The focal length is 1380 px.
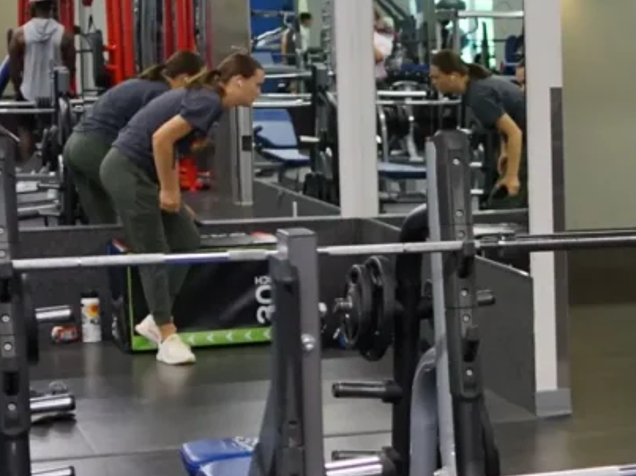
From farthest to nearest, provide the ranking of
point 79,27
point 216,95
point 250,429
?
point 79,27 → point 216,95 → point 250,429

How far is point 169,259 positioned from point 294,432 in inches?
48.3

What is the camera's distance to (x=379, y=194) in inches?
288

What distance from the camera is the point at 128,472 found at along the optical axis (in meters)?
4.96

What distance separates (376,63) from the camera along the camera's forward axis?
278 inches

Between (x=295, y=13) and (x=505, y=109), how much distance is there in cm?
217

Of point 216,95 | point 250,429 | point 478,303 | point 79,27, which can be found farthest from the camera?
point 79,27

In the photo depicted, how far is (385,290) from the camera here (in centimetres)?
380

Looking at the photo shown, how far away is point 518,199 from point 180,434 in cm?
164

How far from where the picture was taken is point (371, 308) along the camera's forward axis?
379 cm

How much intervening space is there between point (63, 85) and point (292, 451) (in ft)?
18.3

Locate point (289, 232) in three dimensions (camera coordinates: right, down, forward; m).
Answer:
(-0.05, -0.01, 2.24)

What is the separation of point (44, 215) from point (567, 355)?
9.96ft

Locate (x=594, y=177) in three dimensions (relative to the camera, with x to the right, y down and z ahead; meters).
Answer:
(1.95, -0.43, 9.74)

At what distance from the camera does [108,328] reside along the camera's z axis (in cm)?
727

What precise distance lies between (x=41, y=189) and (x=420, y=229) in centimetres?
375

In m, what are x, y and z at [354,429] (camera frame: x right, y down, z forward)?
(0.14, 0.76, 5.51)

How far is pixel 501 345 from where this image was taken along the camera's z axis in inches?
233

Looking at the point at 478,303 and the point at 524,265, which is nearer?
the point at 478,303

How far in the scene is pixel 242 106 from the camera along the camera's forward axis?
7.18m

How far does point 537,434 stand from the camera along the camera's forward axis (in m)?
5.35

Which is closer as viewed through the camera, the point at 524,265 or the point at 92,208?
the point at 524,265

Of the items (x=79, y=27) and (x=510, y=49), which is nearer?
(x=510, y=49)
